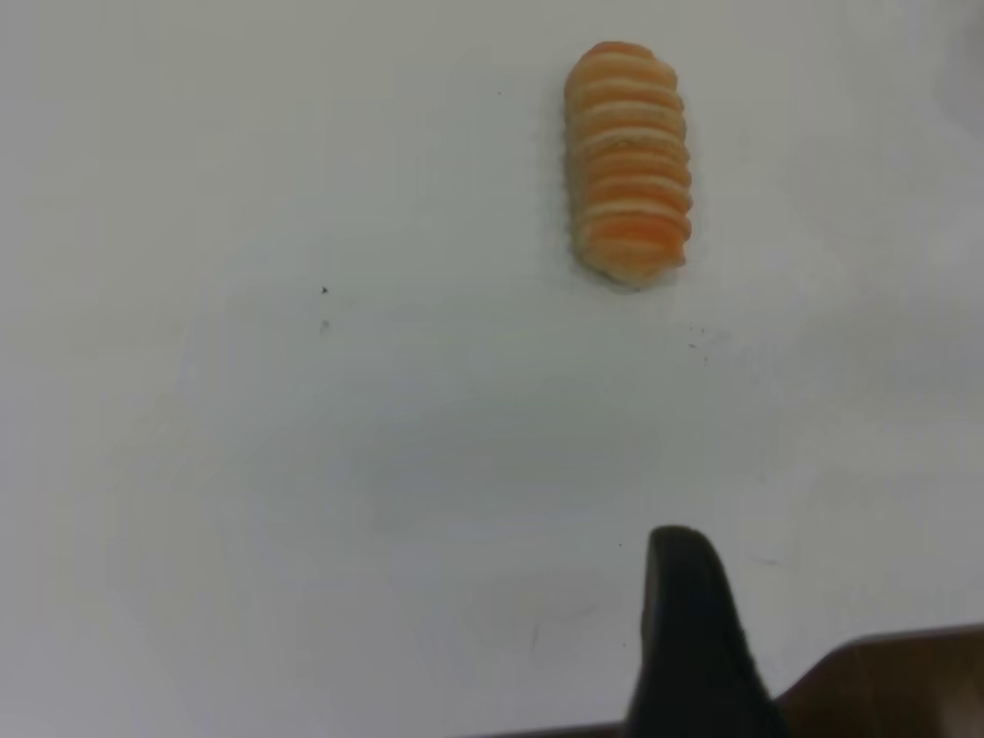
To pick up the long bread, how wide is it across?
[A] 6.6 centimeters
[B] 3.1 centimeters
A
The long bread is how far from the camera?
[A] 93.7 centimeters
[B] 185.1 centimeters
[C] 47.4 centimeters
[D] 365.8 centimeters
C
